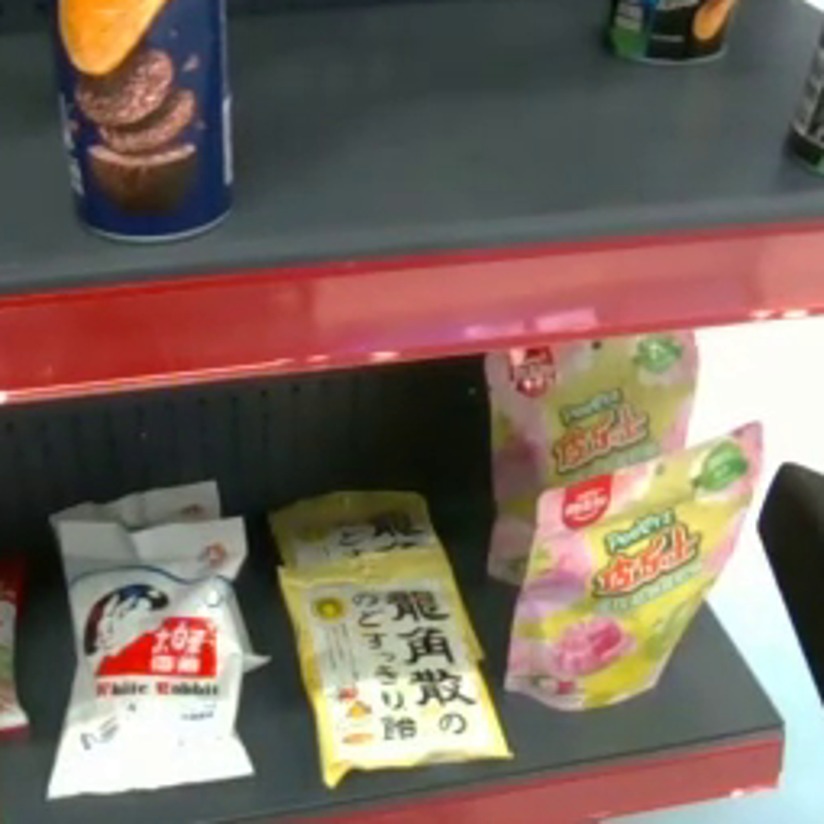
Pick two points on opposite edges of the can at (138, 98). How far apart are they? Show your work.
Actual size ≈ 6.2 cm
Edges: (59, 102), (227, 94)
Size in pixels = √((227 − 59)² + (102 − 94)²) = 168 px
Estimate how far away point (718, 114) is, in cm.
49.7
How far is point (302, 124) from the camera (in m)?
0.501
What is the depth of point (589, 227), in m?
0.420
